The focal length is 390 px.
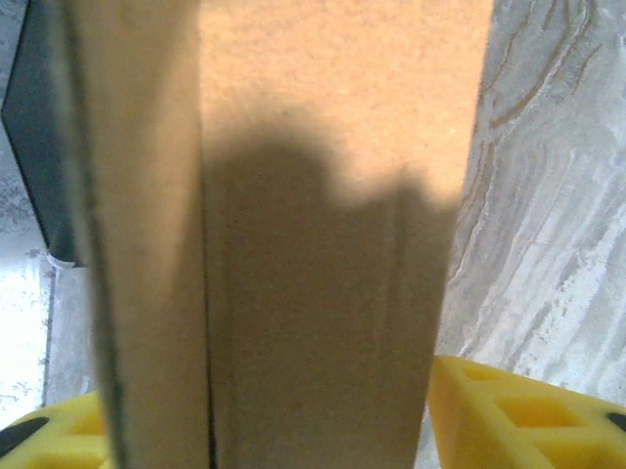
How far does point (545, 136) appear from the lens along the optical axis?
147 mm

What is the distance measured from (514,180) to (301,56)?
0.426ft

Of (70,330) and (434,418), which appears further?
(70,330)

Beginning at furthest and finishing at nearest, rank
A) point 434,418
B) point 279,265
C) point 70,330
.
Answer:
point 70,330
point 434,418
point 279,265

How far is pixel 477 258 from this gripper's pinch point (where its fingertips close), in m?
0.099

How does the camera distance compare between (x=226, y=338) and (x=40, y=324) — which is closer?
(x=226, y=338)

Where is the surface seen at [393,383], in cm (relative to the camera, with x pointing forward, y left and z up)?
(6.7, -1.3, -2.6)

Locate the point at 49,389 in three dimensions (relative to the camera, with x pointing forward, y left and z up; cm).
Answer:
(47.1, 33.3, -19.2)

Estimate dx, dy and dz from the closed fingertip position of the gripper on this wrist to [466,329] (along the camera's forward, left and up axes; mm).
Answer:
(72, -63, -6)

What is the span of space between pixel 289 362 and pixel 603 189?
13.4 cm

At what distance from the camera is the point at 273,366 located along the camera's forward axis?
65 mm

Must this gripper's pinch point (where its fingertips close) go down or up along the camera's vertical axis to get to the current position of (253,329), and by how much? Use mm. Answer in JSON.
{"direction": "up", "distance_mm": 19}

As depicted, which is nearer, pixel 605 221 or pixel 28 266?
pixel 605 221

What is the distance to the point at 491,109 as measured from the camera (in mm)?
159

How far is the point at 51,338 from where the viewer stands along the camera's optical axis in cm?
46.8

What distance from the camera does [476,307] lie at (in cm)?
16.2

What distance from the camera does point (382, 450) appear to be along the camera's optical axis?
0.234 ft

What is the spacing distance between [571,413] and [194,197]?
70 mm

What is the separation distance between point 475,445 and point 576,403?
0.063ft

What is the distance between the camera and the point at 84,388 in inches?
15.92

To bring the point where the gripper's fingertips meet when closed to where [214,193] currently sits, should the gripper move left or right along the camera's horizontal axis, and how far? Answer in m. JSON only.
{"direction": "left", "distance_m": 0.016}

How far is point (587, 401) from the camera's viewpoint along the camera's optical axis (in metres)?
0.067

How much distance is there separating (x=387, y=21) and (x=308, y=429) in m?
0.067

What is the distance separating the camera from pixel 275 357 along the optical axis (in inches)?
2.55

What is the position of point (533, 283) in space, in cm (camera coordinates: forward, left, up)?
(14.9, -8.4, -1.9)

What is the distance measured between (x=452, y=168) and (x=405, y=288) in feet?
0.066

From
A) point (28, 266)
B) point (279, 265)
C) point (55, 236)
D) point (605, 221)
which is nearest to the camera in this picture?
point (279, 265)
